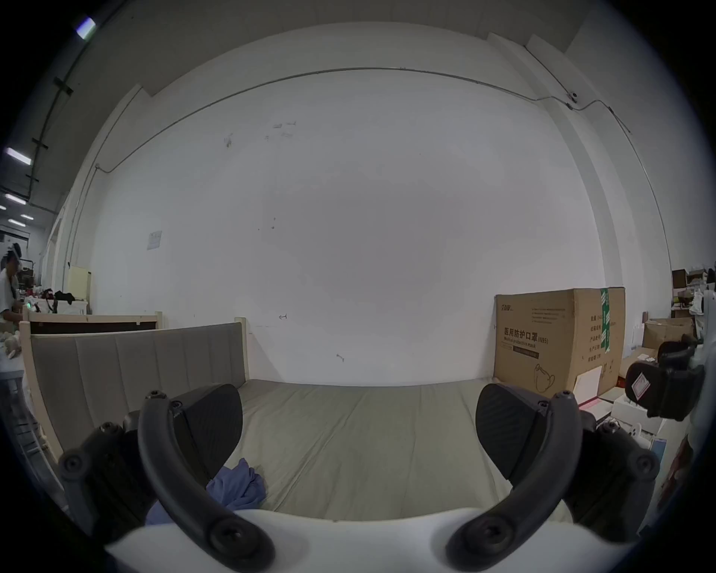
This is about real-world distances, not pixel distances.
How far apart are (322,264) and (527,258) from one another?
132.3 centimetres

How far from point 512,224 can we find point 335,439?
153.4 cm

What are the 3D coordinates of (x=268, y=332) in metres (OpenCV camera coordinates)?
(-0.532, 0.269, 1.165)

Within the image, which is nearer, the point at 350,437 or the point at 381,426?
the point at 350,437

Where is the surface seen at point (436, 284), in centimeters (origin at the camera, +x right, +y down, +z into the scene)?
(43.5, -1.9, 113.7)

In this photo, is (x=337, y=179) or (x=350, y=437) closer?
(x=350, y=437)

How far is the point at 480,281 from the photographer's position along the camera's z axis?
112.1 cm

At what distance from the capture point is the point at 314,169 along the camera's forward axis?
1.24 metres

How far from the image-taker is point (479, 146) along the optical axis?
1.18 m

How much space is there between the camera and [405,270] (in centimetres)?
115.2

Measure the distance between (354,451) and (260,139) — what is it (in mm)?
1990

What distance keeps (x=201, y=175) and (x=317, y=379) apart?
1843 mm

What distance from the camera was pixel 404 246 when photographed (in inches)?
45.74

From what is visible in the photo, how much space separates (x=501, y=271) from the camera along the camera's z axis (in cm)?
111.5

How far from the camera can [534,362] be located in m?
0.71

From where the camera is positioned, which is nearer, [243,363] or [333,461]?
[333,461]

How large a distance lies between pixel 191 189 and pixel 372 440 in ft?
6.87

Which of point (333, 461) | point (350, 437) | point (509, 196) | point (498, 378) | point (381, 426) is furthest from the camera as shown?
point (509, 196)

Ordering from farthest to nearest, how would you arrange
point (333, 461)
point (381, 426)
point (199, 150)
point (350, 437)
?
1. point (199, 150)
2. point (381, 426)
3. point (350, 437)
4. point (333, 461)

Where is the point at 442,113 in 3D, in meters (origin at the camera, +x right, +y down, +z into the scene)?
(0.672, -1.384, 1.226)

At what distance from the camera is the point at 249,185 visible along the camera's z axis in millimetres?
1256

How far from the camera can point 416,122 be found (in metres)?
1.23

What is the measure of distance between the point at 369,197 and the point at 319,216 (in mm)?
318
